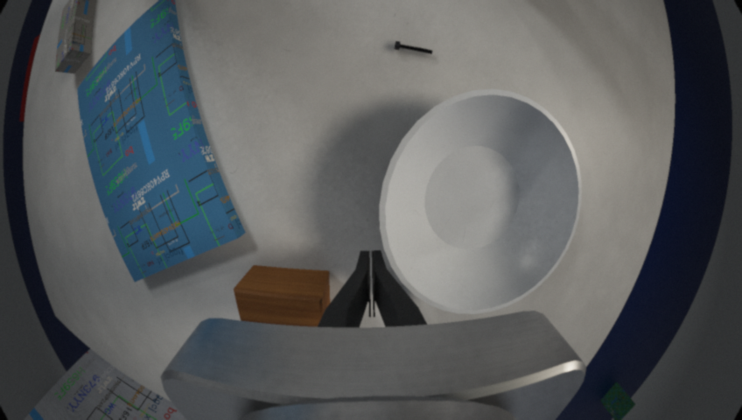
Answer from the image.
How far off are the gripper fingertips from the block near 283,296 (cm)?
roughly 5.5 centimetres
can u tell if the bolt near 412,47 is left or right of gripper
For the bolt near 412,47, it's right.
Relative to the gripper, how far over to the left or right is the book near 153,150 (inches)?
6.1 inches left, approximately.
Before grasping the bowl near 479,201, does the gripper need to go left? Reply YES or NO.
NO
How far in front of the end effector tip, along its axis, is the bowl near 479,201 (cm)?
The bowl near 479,201 is 1.5 centimetres ahead.
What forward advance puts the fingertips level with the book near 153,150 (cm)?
Something like 0.6 centimetres.
